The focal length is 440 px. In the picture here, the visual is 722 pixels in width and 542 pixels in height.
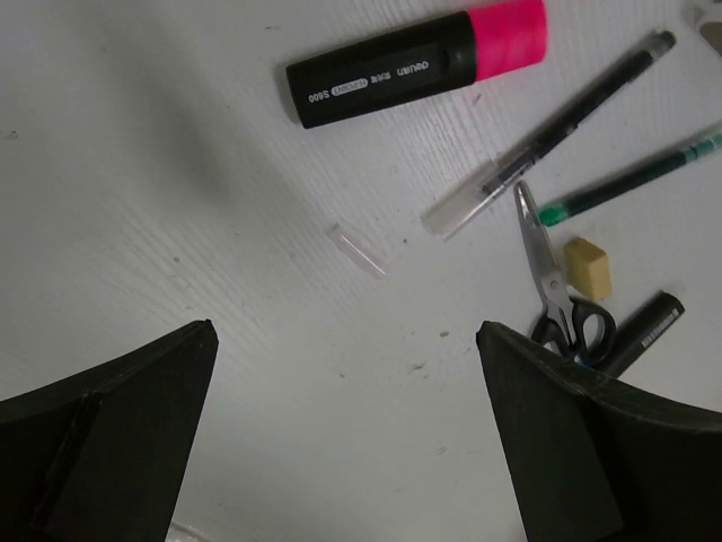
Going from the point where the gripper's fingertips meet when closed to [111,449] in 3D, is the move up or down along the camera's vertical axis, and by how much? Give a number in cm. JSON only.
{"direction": "down", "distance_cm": 1.7}

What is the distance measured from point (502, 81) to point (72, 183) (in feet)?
0.598

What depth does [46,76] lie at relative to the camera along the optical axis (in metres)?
0.148

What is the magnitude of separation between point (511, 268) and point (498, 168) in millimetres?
63

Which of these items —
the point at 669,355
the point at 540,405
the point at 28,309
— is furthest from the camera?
the point at 669,355

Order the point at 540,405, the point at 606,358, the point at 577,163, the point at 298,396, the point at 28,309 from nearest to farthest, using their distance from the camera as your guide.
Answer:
the point at 540,405 < the point at 28,309 < the point at 577,163 < the point at 298,396 < the point at 606,358

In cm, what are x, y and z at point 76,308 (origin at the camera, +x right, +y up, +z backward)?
(-12.6, -1.4, -19.0)

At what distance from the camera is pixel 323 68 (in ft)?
0.531

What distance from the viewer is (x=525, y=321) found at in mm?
277

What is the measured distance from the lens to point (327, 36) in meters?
0.166

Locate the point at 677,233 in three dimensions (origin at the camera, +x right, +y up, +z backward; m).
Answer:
(0.198, 0.028, -0.277)

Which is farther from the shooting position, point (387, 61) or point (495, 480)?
point (495, 480)

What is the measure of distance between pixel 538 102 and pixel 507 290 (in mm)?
105

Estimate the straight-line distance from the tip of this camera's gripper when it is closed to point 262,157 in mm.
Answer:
82

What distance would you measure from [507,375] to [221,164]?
13.4 centimetres

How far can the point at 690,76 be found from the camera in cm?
22.2

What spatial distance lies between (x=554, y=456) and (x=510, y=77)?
0.166 metres

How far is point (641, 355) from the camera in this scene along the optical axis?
0.308m

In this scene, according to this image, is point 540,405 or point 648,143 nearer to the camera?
point 540,405

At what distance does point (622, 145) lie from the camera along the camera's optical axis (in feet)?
0.758

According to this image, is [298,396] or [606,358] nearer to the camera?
[298,396]

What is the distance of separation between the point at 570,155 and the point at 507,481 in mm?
275

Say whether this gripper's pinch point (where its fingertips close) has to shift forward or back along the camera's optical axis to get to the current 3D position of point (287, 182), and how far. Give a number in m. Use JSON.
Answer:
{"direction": "forward", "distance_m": 0.040}

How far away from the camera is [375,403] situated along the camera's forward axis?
0.275 meters

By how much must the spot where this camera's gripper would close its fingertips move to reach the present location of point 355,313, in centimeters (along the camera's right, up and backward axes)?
(0.1, -0.3, -8.6)

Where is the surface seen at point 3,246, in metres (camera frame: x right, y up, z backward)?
(-0.140, 0.012, -0.170)

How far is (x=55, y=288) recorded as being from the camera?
0.602 ft
